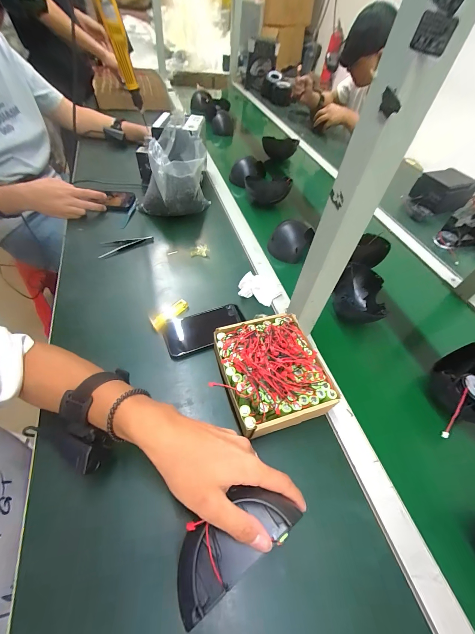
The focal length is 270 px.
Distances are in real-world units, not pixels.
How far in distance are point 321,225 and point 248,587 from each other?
42.0 centimetres

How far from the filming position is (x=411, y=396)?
19.57 inches

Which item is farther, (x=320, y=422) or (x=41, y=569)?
(x=320, y=422)

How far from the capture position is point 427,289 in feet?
2.21

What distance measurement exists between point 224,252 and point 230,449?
1.527 feet

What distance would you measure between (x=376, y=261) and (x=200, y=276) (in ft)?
1.29

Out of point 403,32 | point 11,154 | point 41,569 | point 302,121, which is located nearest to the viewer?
point 403,32

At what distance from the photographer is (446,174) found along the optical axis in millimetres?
875

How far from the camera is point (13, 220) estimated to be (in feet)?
2.78

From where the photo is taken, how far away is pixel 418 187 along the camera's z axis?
89.5 cm

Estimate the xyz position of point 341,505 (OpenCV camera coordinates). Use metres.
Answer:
(0.130, 0.236, 0.335)

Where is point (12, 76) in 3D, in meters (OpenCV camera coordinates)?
(-0.694, -0.741, 0.823)

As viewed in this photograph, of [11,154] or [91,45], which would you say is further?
[91,45]

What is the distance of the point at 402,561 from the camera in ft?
1.01

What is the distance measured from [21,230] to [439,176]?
138.0 centimetres

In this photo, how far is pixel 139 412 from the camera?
0.27m

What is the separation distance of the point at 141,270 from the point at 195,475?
0.44 m

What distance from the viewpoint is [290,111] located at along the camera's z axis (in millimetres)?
1451

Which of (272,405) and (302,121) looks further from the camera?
(302,121)

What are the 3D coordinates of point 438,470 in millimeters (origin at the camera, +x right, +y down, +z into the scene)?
(323, 247, 431)

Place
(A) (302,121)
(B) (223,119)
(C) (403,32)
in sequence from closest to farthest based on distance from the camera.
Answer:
1. (C) (403,32)
2. (B) (223,119)
3. (A) (302,121)

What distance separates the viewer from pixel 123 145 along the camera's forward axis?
3.201ft

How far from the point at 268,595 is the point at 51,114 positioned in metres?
1.40
